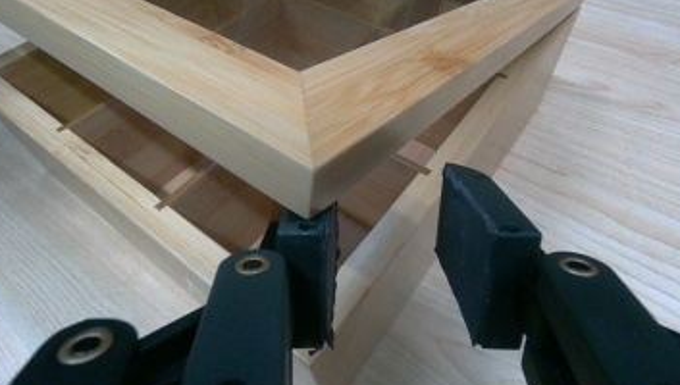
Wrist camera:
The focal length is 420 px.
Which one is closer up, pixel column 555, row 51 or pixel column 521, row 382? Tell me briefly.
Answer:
Pixel column 521, row 382 is closest.
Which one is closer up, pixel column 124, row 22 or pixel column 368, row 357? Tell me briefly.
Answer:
Pixel column 124, row 22 is closest.
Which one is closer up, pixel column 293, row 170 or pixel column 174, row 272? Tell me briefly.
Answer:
Pixel column 293, row 170 is closest.
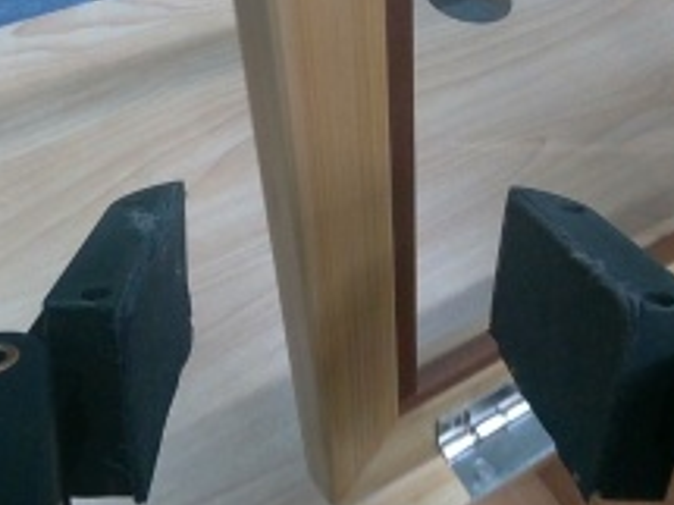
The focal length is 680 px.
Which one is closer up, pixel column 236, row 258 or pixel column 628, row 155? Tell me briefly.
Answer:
Pixel column 236, row 258 is closest.
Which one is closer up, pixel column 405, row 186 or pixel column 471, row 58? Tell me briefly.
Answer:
Pixel column 405, row 186 is closest.
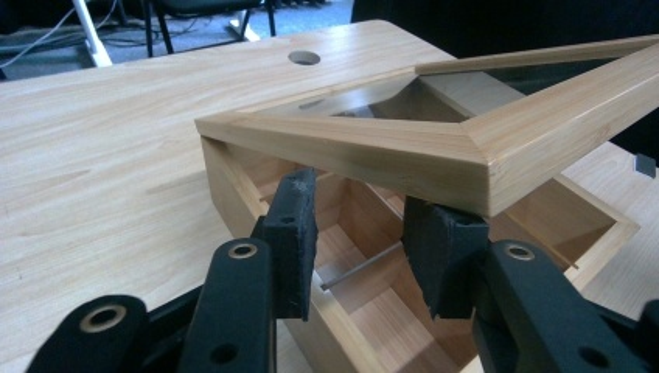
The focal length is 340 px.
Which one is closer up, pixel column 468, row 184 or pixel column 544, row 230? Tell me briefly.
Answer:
Pixel column 468, row 184 is closest.
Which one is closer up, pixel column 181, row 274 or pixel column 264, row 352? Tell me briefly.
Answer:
Pixel column 264, row 352 is closest.
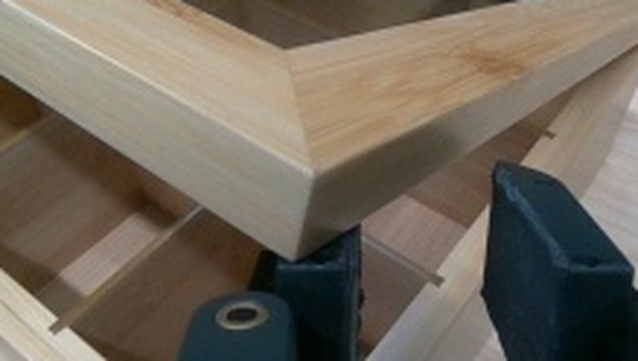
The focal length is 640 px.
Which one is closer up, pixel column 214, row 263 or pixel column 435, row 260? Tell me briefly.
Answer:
Pixel column 214, row 263 is closest.
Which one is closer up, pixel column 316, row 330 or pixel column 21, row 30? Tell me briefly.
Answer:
Pixel column 316, row 330 is closest.
